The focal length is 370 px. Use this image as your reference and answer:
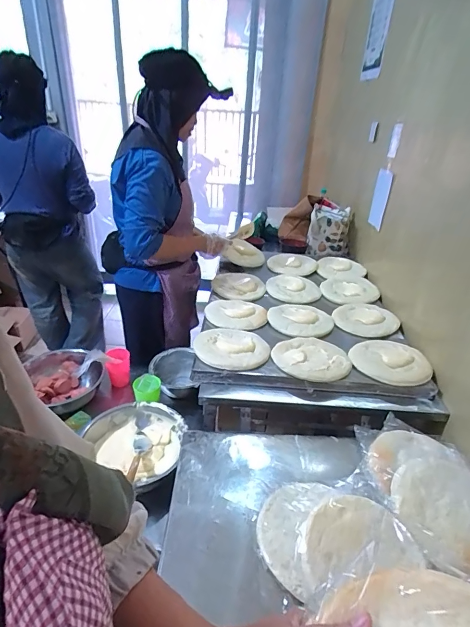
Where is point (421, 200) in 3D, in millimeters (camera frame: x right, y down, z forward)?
(560, -340, 1110)

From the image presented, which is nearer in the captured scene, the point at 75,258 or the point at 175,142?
the point at 175,142

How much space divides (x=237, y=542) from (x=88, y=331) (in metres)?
1.663

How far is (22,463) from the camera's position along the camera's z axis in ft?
0.633

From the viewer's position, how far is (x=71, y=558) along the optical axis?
21.2cm

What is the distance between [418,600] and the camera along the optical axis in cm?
28.4

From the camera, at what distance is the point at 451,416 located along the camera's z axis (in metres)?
0.890

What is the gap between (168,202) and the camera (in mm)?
1204

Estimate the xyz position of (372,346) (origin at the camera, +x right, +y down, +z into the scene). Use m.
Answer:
(0.392, 0.094, 1.053)

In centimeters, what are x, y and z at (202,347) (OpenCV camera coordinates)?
(-8.7, 9.1, 99.0)

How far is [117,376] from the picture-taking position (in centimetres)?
117.6

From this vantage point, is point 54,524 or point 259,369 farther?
point 259,369

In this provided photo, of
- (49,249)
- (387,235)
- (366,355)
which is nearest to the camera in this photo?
(366,355)

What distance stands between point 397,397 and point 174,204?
2.862 ft

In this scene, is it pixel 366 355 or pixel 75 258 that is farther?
pixel 75 258

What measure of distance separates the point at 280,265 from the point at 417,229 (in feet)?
1.882

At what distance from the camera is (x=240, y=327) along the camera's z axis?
110.9cm

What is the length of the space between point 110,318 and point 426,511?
2.401 metres

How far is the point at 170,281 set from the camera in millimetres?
1299

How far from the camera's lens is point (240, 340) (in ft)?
3.352

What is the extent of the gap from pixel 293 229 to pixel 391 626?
74.89 inches

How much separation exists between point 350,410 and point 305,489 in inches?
10.12

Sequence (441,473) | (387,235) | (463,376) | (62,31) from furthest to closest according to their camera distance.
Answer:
(62,31)
(387,235)
(463,376)
(441,473)
